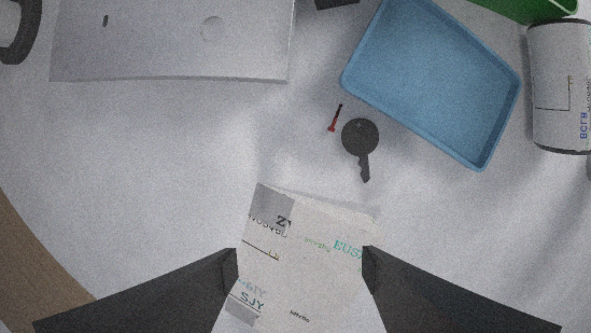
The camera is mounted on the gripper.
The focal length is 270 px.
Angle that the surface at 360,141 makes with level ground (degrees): 0°
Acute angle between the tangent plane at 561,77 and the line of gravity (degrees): 26°
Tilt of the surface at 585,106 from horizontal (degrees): 31°
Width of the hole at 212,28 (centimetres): 1.7 centimeters
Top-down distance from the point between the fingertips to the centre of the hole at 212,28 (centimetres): 13.9 centimeters
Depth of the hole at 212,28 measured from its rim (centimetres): 0.4 centimeters
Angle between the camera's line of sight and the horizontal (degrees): 76°
